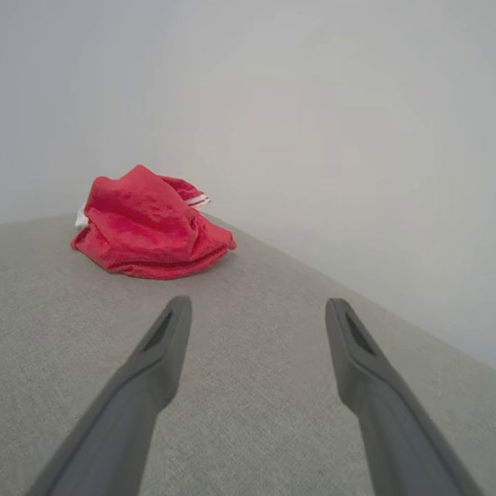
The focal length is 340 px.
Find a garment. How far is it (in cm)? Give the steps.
Pixel: (147, 236)
Edge pixels: (86, 203), (225, 254)
Span in the image = sqrt((225 - 86)^2 + (254 - 203)^2) = 148 px
True span: about 17.4 cm
Depth = focal length * true span / span in the image = 340 * 17.4 / 148 = 40.0 cm
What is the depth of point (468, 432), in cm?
27.3
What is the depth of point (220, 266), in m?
0.443
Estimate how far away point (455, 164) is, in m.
0.500
